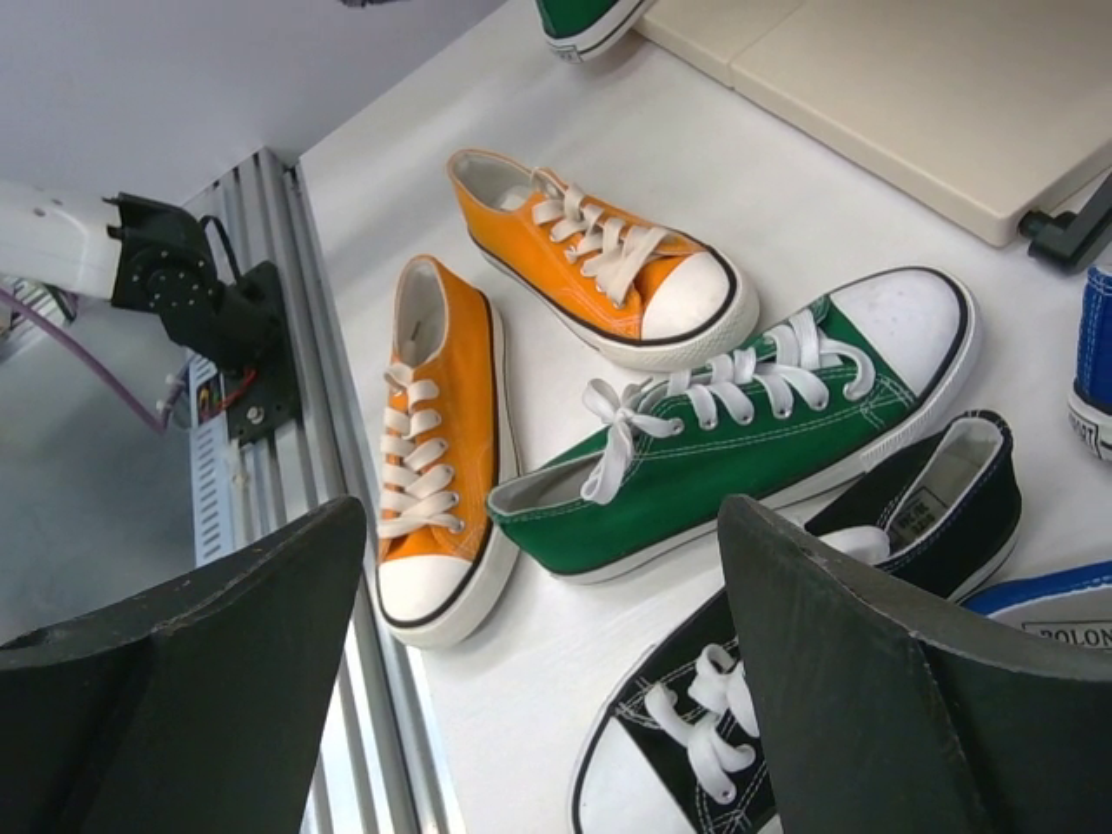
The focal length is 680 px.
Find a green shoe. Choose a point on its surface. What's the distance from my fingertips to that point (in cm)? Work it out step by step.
Where the fingertips would meet: pixel (538, 515), depth: about 14.9 cm
Green shoe: pixel (796, 412), depth: about 32.6 cm
Ahead = object depth - fingertip depth = 32.6 - 14.9 = 17.7 cm
Right of the fingertips: about 11.9 cm
Down from the fingertips: about -2.5 cm
Total distance = sqrt(ahead^2 + right^2 + down^2) = sqrt(17.7^2 + 11.9^2 + (-2.5)^2) = 21.5 cm
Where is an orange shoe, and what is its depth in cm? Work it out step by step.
Location: (650, 296)
Edge pixels: (563, 321), (619, 209)
Span in the image = sqrt((619 - 563)^2 + (321 - 209)^2) = 125 px
True span: about 7.7 cm
Distance = focal length * true span / span in the image = 680 * 7.7 / 125 = 41.9 cm
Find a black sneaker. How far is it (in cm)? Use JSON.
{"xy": [669, 763], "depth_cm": 28.2}
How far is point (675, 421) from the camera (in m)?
0.324
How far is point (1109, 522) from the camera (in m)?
0.290
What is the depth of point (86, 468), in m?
0.645
